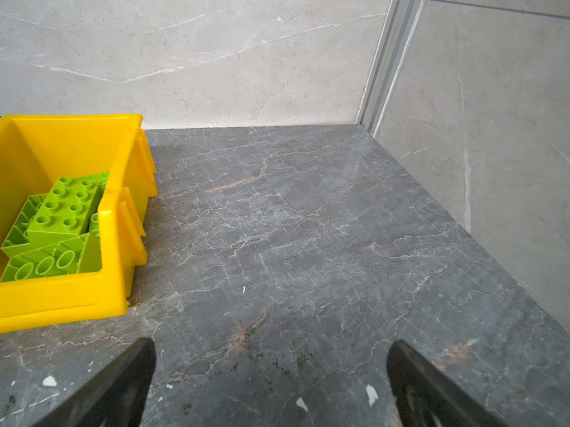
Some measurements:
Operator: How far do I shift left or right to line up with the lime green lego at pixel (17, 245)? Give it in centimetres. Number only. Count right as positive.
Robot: -20.8
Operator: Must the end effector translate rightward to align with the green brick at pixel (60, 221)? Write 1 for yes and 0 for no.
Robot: 0
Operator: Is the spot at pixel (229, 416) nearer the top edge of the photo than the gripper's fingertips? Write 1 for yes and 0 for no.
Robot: 0
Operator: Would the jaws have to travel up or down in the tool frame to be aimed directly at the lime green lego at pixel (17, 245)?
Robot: down
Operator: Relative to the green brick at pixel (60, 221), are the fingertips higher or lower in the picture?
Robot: lower
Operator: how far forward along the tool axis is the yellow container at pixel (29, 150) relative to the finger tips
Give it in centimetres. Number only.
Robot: 17.5
